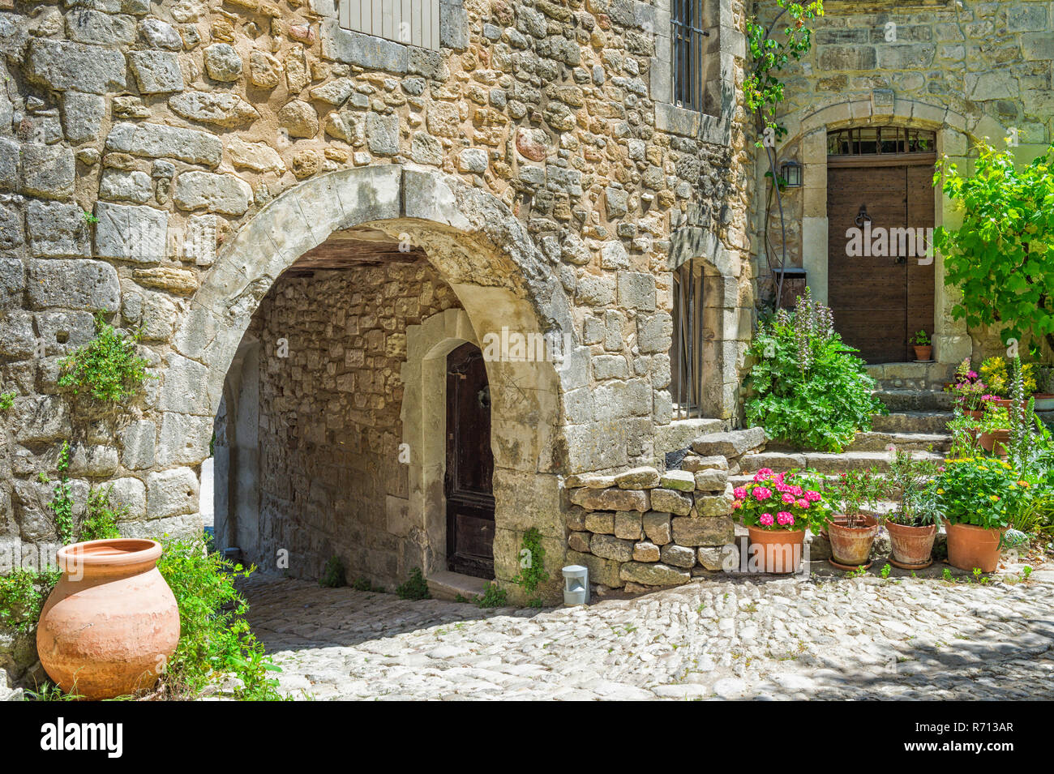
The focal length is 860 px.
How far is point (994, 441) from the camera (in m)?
6.645
